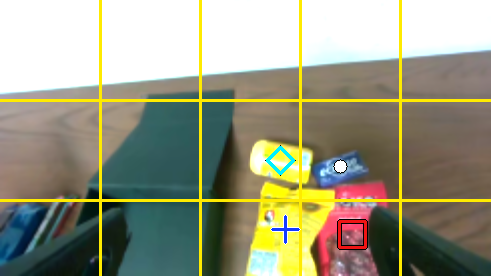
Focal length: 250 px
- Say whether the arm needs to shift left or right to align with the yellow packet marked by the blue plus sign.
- Right
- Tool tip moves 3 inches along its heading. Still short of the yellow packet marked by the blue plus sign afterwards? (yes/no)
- Yes
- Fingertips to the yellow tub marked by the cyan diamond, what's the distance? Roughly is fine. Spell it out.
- Eleven inches
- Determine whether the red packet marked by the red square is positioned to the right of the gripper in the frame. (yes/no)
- Yes
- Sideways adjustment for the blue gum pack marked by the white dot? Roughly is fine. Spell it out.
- Right: six inches
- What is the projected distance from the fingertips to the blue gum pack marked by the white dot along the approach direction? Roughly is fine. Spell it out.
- Ten inches
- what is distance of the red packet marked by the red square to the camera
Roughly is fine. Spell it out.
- Thirteen inches
